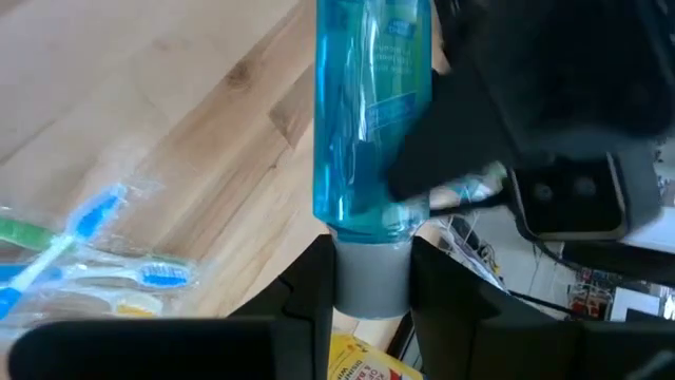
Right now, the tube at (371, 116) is 4.3 cm from the gripper tips.
